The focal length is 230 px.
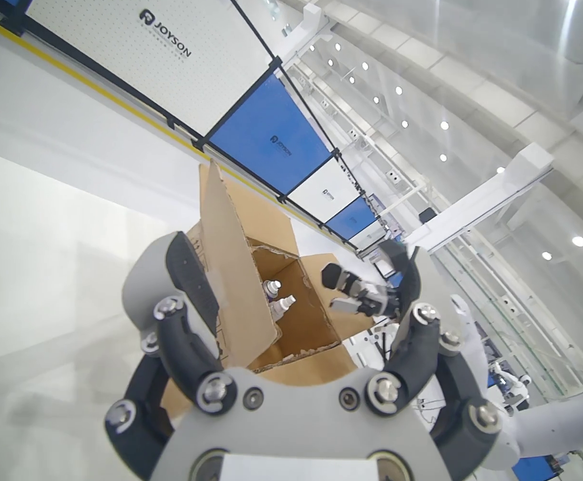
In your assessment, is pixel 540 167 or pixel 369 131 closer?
pixel 540 167

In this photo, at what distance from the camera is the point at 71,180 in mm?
1089

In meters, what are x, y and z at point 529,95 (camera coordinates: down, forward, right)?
(-2.630, 3.517, 4.285)

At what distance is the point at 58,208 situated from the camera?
36.3 centimetres

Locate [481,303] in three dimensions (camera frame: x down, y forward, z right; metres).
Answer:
(1.612, 5.430, 4.800)

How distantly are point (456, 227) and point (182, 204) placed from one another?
16.753 feet

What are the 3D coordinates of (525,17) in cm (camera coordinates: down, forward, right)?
(-339.7, 269.7, 353.8)

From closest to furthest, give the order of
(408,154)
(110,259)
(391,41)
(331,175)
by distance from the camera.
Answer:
1. (110,259)
2. (331,175)
3. (391,41)
4. (408,154)

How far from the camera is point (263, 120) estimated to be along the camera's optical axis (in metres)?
2.33

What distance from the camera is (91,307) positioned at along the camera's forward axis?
0.32 meters

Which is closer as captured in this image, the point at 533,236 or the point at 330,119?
the point at 533,236

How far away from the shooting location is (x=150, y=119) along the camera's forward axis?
195.1cm

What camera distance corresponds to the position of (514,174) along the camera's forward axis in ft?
12.44

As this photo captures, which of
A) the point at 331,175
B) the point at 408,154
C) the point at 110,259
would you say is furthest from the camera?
the point at 408,154

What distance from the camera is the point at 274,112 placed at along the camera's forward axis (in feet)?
7.56

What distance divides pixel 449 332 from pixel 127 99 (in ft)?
8.50

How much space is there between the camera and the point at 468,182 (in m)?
5.36

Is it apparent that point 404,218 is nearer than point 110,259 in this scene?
No

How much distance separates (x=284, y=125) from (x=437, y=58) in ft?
15.18

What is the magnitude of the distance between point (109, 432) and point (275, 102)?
259.1 centimetres

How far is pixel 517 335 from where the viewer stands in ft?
16.18

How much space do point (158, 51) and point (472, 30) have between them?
5.29 meters

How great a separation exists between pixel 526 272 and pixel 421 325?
24.917 ft
